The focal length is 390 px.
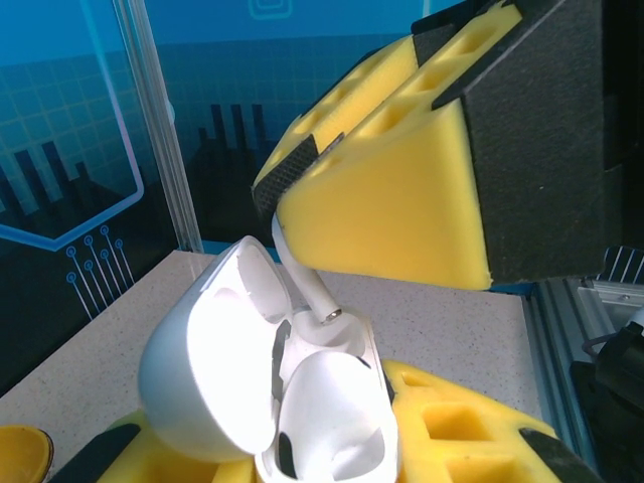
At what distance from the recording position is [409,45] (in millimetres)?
105

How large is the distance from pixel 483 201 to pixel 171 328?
0.05m

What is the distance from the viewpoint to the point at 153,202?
80.5cm

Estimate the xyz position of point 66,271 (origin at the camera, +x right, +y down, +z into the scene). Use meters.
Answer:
(-0.415, 0.049, 0.632)

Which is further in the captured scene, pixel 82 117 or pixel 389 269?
pixel 82 117

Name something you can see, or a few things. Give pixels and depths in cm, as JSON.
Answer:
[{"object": "white charging case", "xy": [253, 373], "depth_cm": 5.7}]

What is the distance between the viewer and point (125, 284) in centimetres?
75.2

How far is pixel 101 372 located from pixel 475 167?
0.65 meters

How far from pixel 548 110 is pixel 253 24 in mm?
688

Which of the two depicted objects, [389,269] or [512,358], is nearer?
[389,269]

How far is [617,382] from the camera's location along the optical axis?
380 mm

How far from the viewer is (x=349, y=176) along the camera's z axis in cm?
6.8

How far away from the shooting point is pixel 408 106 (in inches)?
2.91

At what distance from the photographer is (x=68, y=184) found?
62.1cm

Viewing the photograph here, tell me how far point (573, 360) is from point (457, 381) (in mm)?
167

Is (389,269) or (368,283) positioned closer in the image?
(389,269)

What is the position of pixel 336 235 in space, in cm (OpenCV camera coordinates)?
(0.3, -0.1, 7.5)

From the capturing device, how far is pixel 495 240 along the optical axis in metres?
0.07
